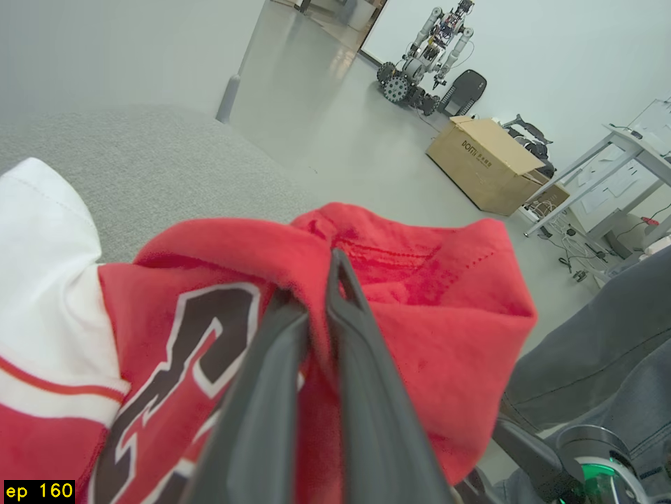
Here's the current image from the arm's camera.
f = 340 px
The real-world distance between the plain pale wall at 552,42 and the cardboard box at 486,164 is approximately 209 cm.
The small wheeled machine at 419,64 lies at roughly 300 cm from the camera.
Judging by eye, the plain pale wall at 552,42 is 312 cm from the camera.
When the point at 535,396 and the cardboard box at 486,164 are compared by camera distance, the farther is the cardboard box at 486,164.
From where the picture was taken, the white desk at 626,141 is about 199 cm away.
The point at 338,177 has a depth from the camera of 146 cm.
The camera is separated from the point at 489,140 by 210 cm.
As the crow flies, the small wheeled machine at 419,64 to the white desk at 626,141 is 171 cm.
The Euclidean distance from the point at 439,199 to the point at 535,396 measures 125 cm.
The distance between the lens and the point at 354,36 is 396 cm.
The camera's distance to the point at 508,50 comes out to 327 cm.
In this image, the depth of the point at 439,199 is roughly 188 cm.
